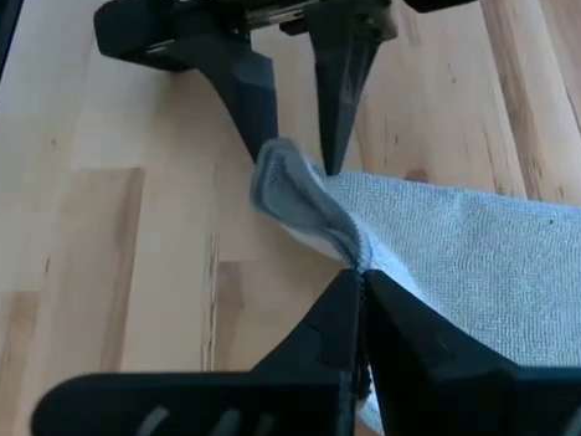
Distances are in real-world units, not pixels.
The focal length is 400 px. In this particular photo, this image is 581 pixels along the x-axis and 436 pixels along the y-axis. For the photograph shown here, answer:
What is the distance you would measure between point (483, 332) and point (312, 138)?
141mm

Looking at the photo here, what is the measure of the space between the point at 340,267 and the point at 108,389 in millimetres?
181

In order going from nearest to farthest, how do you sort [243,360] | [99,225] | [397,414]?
1. [397,414]
2. [243,360]
3. [99,225]

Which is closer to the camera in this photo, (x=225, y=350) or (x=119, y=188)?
(x=225, y=350)

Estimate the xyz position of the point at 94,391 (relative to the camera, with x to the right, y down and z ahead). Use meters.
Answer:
(-0.017, 0.015, 0.036)

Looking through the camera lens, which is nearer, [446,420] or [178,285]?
[446,420]

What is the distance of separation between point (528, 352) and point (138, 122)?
24.8 cm

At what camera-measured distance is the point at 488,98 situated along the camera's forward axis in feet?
0.808

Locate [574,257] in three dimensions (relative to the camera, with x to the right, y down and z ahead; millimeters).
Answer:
(155, 22, 206)

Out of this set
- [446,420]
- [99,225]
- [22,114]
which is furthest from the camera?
[22,114]

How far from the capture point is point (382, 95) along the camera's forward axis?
249 mm

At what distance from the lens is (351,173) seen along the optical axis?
22.7 centimetres

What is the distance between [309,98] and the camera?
0.818ft

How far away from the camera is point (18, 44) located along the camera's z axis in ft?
0.882

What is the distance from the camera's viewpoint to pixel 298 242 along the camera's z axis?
0.711 ft

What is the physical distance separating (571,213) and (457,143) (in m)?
0.075

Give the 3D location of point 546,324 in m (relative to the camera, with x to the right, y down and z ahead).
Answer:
(0.131, 0.055, 0.195)

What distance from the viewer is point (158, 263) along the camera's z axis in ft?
0.707

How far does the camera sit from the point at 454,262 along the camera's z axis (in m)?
0.207

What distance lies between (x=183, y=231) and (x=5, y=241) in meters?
0.091

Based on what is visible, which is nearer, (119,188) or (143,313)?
(143,313)

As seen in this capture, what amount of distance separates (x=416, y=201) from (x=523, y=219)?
0.061 meters

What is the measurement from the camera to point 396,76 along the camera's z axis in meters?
0.254
